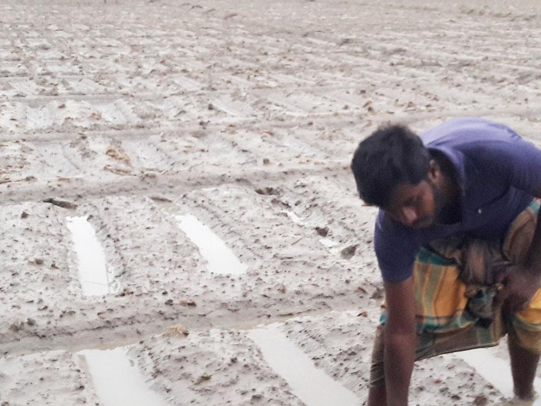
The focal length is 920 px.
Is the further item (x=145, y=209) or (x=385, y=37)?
(x=385, y=37)

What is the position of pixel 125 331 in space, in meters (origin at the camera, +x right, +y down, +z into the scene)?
(-0.56, 0.49, 3.53)

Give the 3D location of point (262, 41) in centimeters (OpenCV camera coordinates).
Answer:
(-11, -232, 1336)

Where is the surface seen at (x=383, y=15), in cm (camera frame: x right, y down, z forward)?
(228, -375, 1858)

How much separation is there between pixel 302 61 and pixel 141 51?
2.57 metres

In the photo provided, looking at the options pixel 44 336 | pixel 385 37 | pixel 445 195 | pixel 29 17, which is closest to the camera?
pixel 445 195

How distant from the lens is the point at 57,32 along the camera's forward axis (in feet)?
51.0

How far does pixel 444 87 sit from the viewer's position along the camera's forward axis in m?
8.71

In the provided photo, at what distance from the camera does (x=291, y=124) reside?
7060mm

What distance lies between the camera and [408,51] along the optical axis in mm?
11509

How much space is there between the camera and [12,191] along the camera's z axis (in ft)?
17.0

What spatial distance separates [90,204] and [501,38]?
9405mm

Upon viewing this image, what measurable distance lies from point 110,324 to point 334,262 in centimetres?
108

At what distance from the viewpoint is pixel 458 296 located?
8.11 feet

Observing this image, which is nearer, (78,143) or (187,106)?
(78,143)

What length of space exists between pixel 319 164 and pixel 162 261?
1798 mm

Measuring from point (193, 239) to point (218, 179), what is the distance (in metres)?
0.94

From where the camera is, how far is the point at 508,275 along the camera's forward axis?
246cm

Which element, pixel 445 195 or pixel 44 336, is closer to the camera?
pixel 445 195

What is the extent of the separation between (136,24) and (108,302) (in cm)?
1387

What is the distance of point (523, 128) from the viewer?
21.7 feet

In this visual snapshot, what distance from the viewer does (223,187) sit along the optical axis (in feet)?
17.4

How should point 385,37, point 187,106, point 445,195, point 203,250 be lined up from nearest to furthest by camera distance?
point 445,195
point 203,250
point 187,106
point 385,37
